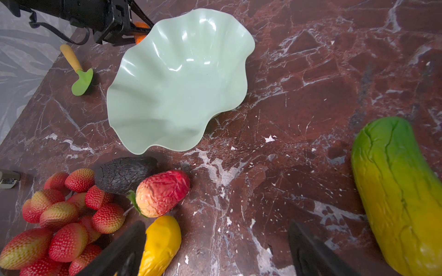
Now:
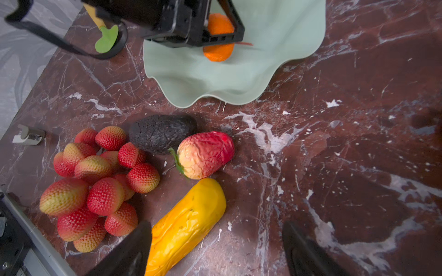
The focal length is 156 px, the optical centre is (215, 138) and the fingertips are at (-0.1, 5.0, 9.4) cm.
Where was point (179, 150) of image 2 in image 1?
[136, 192]
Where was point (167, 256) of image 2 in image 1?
out of view
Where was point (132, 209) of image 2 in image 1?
[98, 251]
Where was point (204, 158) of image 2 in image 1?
[157, 199]
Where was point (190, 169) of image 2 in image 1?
[145, 210]
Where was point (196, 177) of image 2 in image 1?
[153, 216]
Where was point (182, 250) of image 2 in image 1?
out of view
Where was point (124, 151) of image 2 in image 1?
[91, 194]
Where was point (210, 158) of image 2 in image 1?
[164, 198]
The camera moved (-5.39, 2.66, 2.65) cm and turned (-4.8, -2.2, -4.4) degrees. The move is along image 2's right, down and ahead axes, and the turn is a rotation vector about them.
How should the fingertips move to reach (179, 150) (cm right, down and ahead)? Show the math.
Match in image 1: (136, 192)
Lens distortion: small
Corrected for the turn = (136, 192) rotated by (4.8, 2.2, 4.4) degrees = (142, 171)
Parallax in x = 142 - 179 = -37 px
Pixels from centre = 142 - 215 = -73 px
Depth = (focal length × move right - pixels from centre × move ahead) / parallax = (156 × (-5.39) - (-73) × 2.65) / (-37) = (-840.84 - (-193.45)) / (-37) = -647.39 / (-37) = 17.5 cm
Right of the camera ≈ -4.0 cm
Down from the camera ≈ 1.2 cm
Offset = (right, down, depth) - fingertips = (-4.0, 1.2, 17.5) - (-0.1, 5.0, 9.4) = (-3.9, -3.8, 8.1) cm
If I closed now, would that point be between the fingertips? no
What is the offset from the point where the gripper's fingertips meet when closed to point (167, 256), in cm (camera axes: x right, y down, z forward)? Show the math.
Match in image 1: out of view, so can't triangulate
Depth ≈ 15.1 cm
Right of the camera ≈ -4.6 cm
Down from the camera ≈ 10.7 cm
Offset = (right, down, depth) - fingertips = (-4.6, 10.7, 15.1) - (-0.1, 5.0, 9.4) = (-4.5, 5.7, 5.7) cm
If I closed now, would that point be between the fingertips? no
